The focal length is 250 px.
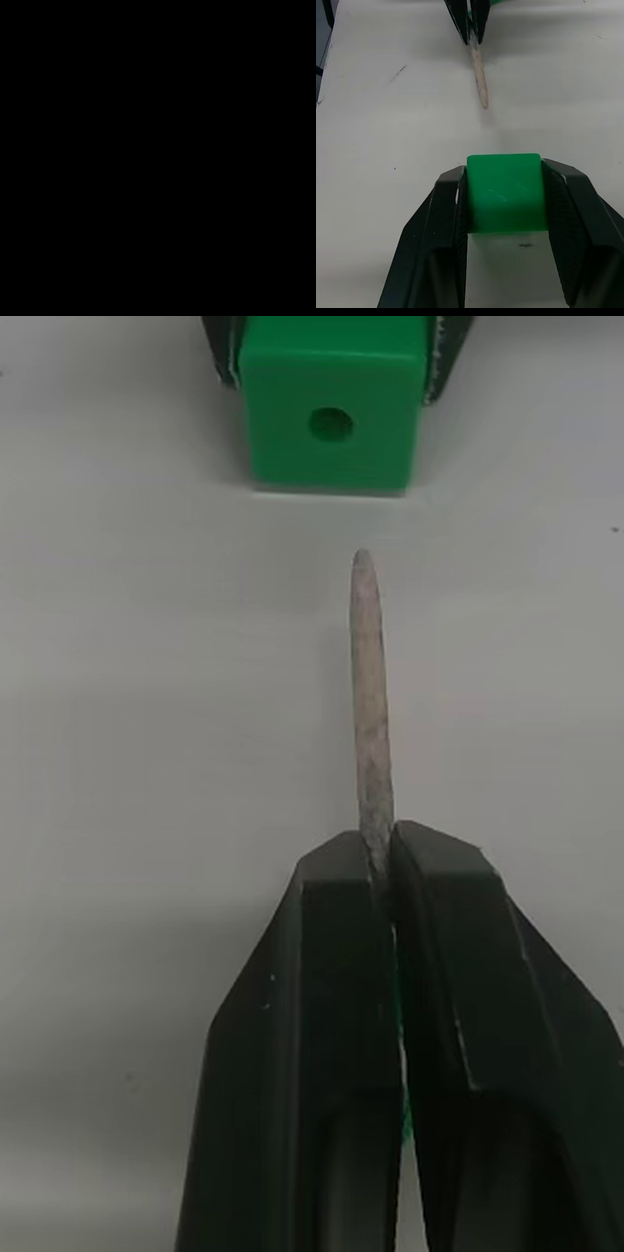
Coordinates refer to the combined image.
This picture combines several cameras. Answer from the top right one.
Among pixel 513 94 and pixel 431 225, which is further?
pixel 513 94

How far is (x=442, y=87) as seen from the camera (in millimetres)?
142

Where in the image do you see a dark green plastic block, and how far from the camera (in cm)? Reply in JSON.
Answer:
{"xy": [504, 193], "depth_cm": 8.5}

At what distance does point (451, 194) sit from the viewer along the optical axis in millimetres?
71

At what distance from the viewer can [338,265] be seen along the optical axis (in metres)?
0.107

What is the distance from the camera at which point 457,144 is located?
12.8cm

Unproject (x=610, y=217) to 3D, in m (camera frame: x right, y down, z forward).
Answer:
(0.035, 0.016, 0.062)

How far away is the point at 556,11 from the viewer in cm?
16.5

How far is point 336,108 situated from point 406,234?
105mm

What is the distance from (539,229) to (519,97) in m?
0.079

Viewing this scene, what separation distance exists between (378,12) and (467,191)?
0.492 feet

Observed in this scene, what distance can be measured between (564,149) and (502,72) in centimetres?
5.7

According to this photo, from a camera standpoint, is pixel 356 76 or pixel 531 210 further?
pixel 356 76

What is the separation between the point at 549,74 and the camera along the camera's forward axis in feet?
0.472

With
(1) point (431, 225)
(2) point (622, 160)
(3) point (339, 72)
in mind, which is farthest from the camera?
(3) point (339, 72)

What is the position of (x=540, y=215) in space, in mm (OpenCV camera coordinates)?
(23, 21, 83)

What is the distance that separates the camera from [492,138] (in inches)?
5.05

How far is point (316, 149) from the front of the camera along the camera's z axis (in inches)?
5.12
